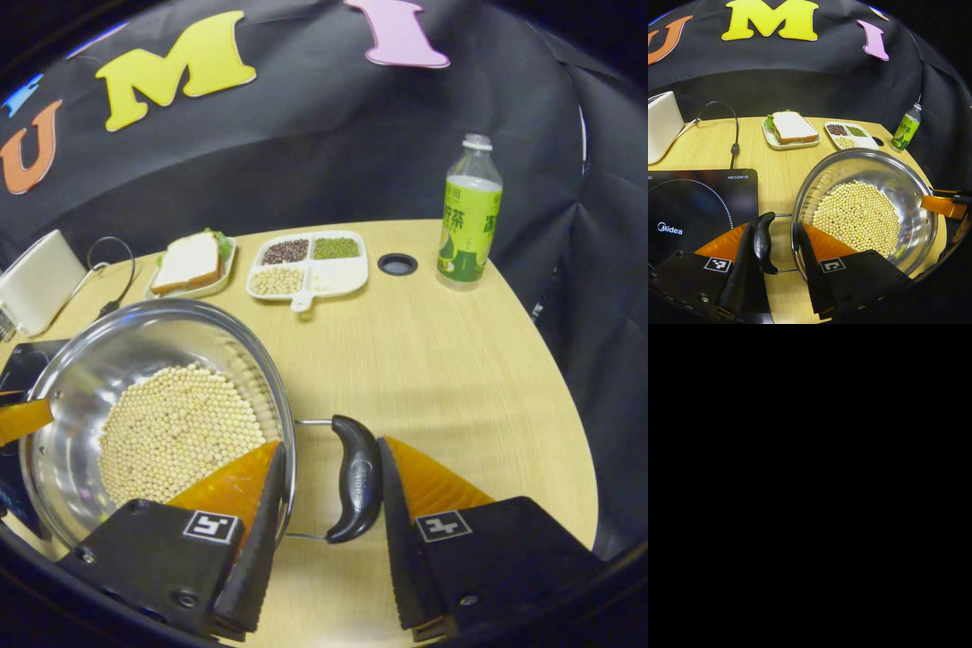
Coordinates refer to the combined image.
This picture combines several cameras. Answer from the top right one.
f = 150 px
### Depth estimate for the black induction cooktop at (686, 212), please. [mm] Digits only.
134

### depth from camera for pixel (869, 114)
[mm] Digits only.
737

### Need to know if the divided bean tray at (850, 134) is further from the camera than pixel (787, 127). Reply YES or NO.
YES

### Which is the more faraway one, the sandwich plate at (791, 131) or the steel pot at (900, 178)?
sandwich plate

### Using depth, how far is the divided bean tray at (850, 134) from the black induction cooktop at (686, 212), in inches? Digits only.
18.8

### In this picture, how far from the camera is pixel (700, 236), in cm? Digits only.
11.9

